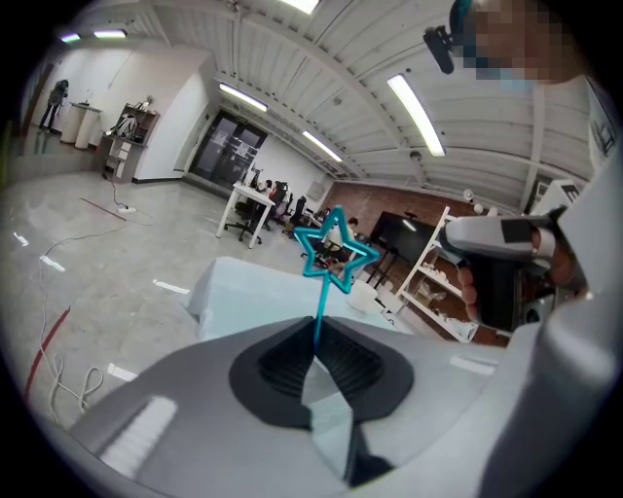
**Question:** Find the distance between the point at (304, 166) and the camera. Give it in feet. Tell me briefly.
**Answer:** Roughly 15.7 ft from the viewpoint.

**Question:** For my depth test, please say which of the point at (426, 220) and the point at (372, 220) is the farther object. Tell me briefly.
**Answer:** the point at (372, 220)

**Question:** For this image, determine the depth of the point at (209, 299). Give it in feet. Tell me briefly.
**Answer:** Estimated at 0.8 ft.

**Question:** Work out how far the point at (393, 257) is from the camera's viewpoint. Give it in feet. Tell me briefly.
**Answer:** Approximately 8.1 ft.

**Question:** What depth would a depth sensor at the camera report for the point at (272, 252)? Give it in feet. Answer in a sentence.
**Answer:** The depth is 7.8 ft.

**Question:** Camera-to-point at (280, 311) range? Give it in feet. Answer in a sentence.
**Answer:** The depth is 1.0 ft.

